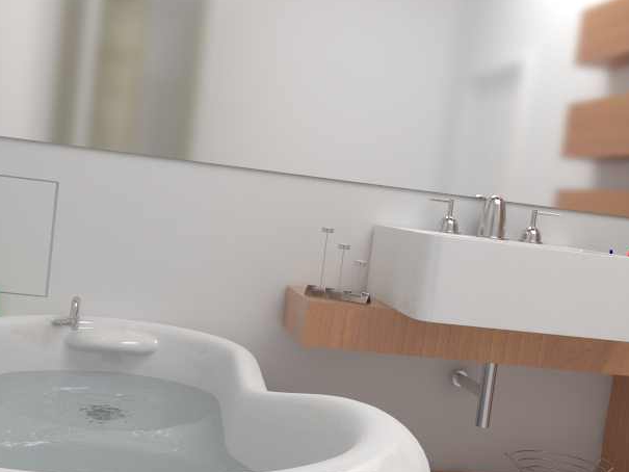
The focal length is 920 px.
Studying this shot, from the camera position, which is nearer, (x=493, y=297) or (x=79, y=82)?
(x=493, y=297)

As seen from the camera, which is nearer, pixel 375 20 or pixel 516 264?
pixel 516 264

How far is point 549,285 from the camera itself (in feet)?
7.72

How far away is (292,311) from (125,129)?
2.33 feet

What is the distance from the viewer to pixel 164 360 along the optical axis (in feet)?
8.39

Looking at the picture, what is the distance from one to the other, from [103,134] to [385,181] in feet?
2.77

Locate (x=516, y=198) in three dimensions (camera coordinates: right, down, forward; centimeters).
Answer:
(63, -12, 289)

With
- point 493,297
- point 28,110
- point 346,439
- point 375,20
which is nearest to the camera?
point 346,439

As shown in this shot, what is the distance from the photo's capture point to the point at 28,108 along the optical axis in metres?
2.60

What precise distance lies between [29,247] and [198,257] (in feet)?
1.58

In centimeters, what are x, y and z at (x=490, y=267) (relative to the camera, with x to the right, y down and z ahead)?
(44, 8, 232)

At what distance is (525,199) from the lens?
114 inches

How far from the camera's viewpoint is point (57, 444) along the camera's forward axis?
1808 millimetres

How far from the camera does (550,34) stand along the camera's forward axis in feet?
9.46

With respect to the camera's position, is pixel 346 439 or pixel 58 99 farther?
pixel 58 99

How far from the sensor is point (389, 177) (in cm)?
281

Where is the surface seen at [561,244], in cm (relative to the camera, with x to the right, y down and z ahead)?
(79, 3, 294)

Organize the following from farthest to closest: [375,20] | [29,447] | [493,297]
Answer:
1. [375,20]
2. [493,297]
3. [29,447]

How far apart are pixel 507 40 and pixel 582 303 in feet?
3.01

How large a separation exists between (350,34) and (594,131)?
2.74 feet

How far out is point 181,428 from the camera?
2038 millimetres

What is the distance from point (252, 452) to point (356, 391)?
42.7 inches

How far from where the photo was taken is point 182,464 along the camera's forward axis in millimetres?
1759
